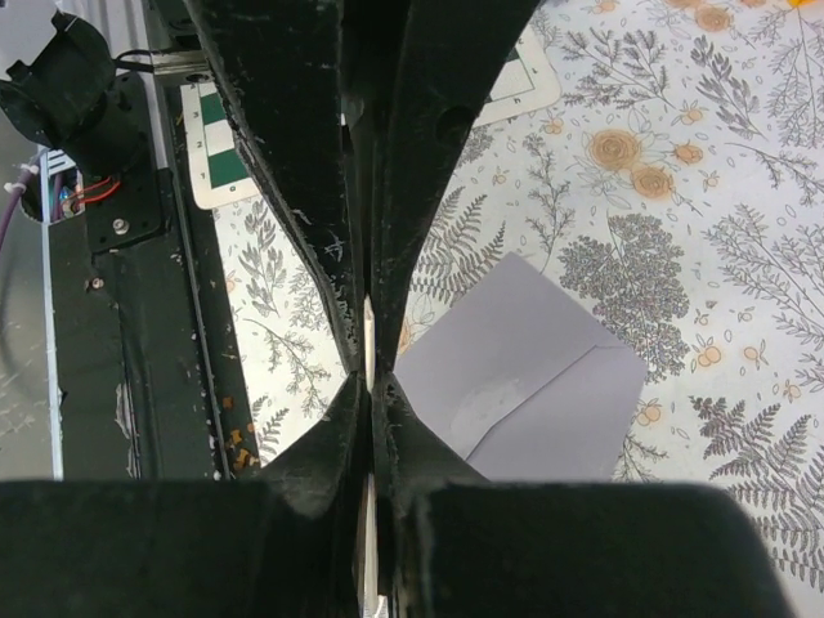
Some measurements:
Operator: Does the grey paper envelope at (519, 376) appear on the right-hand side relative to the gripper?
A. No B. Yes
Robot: B
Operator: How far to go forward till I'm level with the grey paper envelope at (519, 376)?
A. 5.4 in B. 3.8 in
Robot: A
